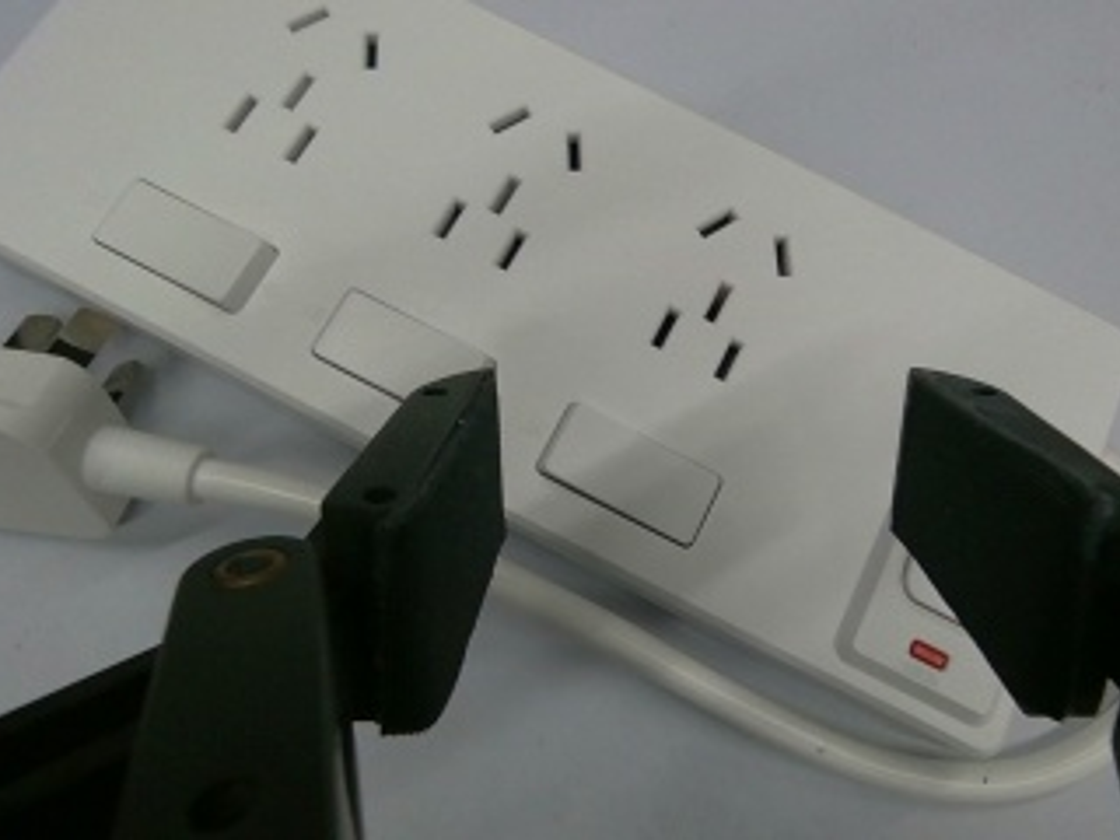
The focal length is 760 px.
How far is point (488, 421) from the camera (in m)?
0.095
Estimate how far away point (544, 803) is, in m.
0.141
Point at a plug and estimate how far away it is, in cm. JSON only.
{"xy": [8, 404], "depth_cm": 11.4}
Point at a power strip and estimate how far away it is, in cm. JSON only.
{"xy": [348, 187], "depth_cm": 13.9}
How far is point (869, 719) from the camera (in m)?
0.143
